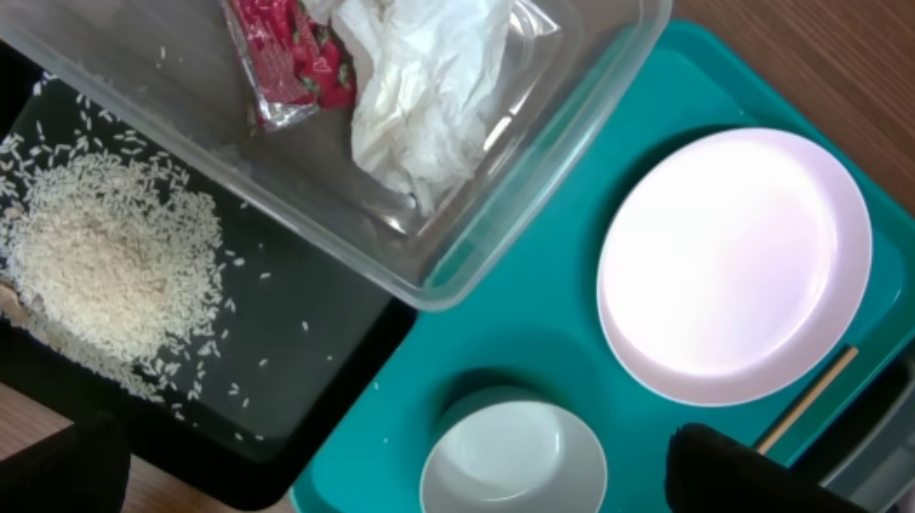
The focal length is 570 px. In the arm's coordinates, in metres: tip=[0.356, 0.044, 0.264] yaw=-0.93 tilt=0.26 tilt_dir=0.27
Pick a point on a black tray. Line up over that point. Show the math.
Black tray: pixel (242, 477)
Spot straight below the gripper: (356, 209)
Error right in the picture ≈ -0.078 m
Error up in the picture ≈ -0.184 m
Picture right, in the arm's axes = (cos(yaw), sin(yaw)) = (cos(-0.93), sin(-0.93)) = (0.598, -0.802)
Picture up, in the arm's axes = (-sin(yaw), cos(yaw)) = (0.802, 0.598)
Move = error right × picture right + error up × picture up = -0.078 × (0.598, -0.802) + (-0.184) × (0.802, 0.598) = (-0.194, -0.047) m
Goal = tip + move = (0.356, 0.044) + (-0.194, -0.047) = (0.162, -0.003) m
Length of the move = √((-0.194)² + (-0.047)²) = 0.200 m
Lined up before moving (within 0.02 m)? 0.200 ≥ 0.02, so no
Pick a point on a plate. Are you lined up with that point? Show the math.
Plate: pixel (736, 254)
Spot straight below the gripper: (356, 209)
Error right in the picture ≈ 0.257 m
Error up in the picture ≈ -0.030 m
Picture right, in the arm's axes = (cos(yaw), sin(yaw)) = (cos(-0.93), sin(-0.93)) = (0.598, -0.802)
Picture up, in the arm's axes = (-sin(yaw), cos(yaw)) = (0.802, 0.598)
Move = error right × picture right + error up × picture up = 0.257 × (0.598, -0.802) + (-0.030) × (0.802, 0.598) = (0.130, -0.224) m
Goal = tip + move = (0.356, 0.044) + (0.130, -0.224) = (0.486, -0.180) m
Length of the move = √(0.130² + (-0.224)²) = 0.259 m
Lined up (within 0.02 m)? 0.259 ≥ 0.02, so no
